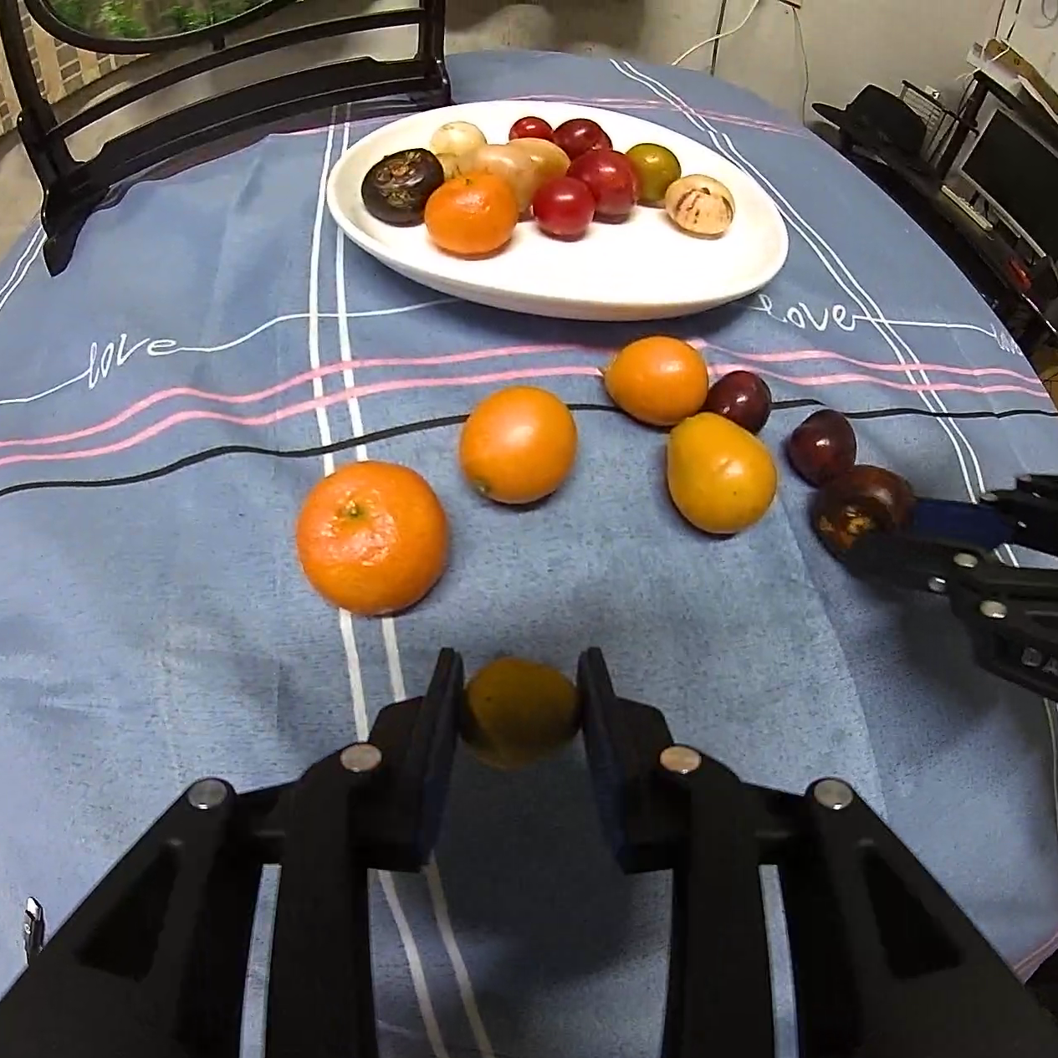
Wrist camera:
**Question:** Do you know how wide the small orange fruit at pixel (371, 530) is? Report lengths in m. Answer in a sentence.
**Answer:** My estimate is 0.044 metres.

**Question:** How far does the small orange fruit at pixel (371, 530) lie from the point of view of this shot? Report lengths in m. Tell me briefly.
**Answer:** Depth: 0.135 metres.

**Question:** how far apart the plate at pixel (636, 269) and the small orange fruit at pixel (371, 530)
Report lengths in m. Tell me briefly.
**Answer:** roughly 0.193 metres

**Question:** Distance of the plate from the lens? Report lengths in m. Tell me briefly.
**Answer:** Maybe 0.233 metres.

